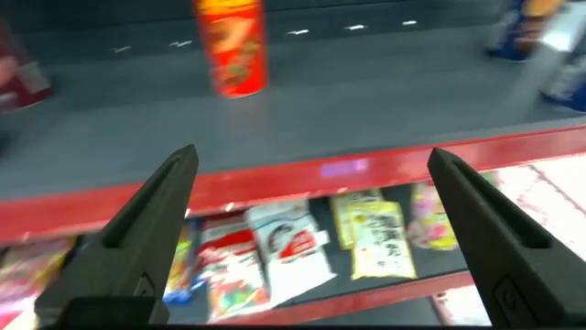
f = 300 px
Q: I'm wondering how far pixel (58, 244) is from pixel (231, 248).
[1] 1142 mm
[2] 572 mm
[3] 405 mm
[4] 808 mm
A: 3
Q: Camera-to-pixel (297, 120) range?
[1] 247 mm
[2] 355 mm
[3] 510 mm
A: 2
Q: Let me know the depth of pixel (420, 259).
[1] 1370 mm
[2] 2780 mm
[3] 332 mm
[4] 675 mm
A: 4
